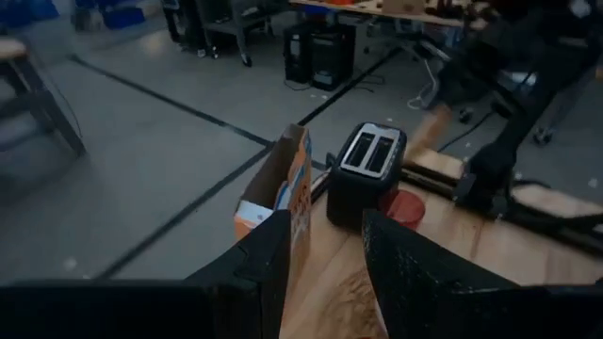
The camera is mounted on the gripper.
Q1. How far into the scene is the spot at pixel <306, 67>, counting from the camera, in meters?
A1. 3.299

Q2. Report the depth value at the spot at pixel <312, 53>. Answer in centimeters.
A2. 318.4

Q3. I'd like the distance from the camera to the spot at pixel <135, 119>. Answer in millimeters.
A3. 2842

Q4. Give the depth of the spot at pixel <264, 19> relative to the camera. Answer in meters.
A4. 3.896

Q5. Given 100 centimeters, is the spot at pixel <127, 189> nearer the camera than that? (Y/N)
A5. N.

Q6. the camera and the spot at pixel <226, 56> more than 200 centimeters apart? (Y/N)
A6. Y.

